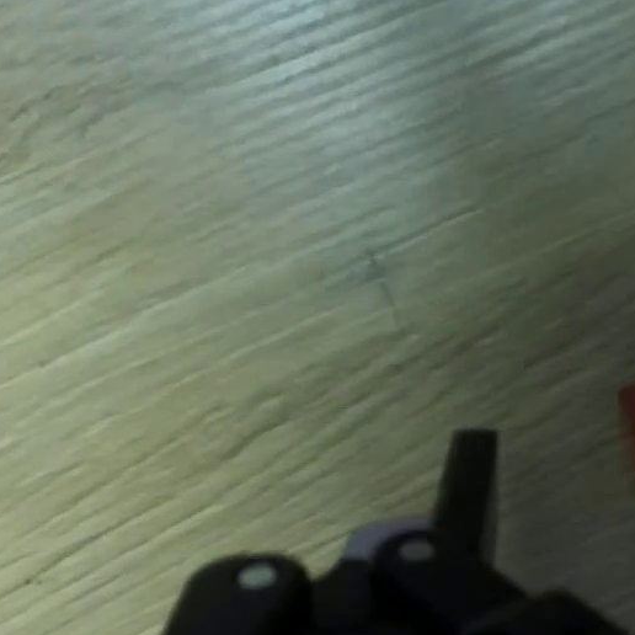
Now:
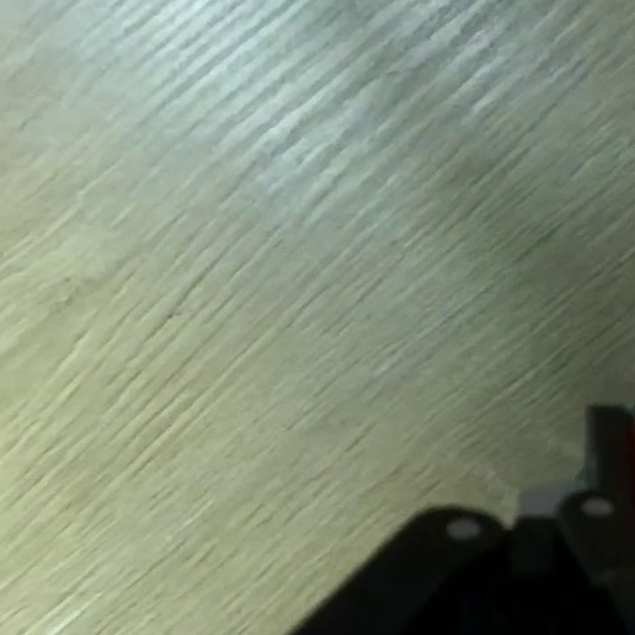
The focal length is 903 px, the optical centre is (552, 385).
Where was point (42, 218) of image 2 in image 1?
out of view
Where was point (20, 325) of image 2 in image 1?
out of view
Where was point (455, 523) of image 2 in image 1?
on the gripper
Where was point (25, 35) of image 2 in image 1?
out of view
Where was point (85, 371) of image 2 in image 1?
out of view
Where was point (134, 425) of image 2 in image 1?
out of view
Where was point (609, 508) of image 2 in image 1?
on the gripper
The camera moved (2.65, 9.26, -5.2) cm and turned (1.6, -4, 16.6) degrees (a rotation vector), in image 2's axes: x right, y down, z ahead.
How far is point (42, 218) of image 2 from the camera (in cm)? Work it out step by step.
In image 1: out of view, so can't triangulate
Estimated depth ≈ 24.3 cm
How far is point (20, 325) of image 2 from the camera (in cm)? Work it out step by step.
In image 1: out of view, so can't triangulate
Estimated depth ≈ 24.6 cm
